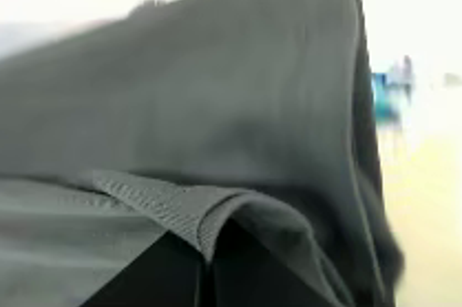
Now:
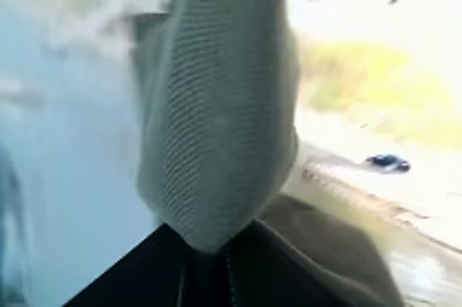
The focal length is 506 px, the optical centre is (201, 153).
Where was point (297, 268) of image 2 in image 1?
on the gripper
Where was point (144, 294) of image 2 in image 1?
on the gripper
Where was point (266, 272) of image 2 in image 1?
on the gripper
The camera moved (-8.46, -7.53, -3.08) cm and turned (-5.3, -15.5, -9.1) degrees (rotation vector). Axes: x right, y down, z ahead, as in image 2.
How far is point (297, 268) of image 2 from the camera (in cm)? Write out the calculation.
Same point in image 1: it moves with the camera, so can't triangulate
Estimated depth ≈ 11.7 cm
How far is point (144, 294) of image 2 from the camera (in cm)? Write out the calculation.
Same point in image 1: it moves with the camera, so can't triangulate
Estimated depth ≈ 10.5 cm
